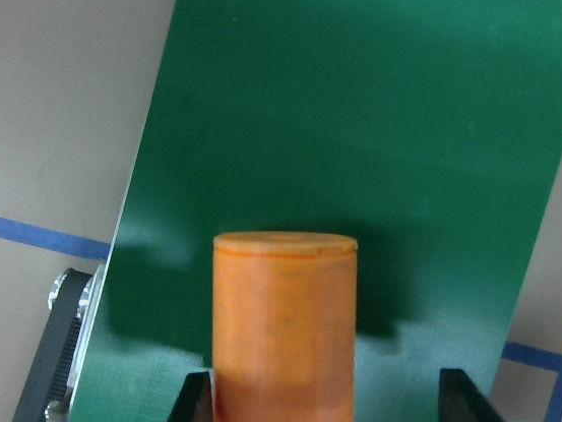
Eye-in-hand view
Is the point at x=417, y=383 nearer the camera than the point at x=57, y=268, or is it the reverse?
The point at x=417, y=383
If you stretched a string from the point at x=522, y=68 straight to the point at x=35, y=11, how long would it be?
~0.223 m
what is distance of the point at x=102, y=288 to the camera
~0.168 m
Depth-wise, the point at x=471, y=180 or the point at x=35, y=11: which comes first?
The point at x=471, y=180
